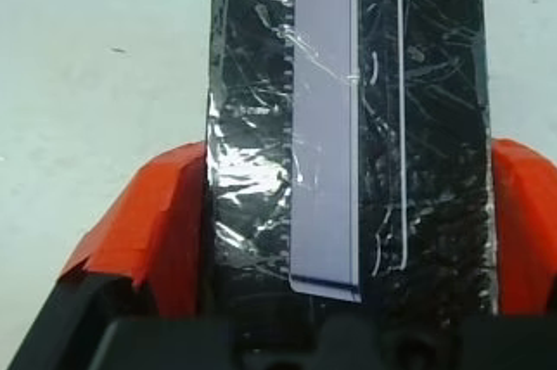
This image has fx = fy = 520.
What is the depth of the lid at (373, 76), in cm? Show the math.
True size ≈ 6.0 cm
Endpoints: (208, 76), (486, 76)
Size in the image = 486 - 208 = 278 px
Depth = focal length · true size / size in the image = 520 · 6.0 / 278 = 11.2 cm
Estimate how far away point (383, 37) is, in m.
0.11
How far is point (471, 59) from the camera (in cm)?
11.2
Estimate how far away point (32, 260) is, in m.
0.13
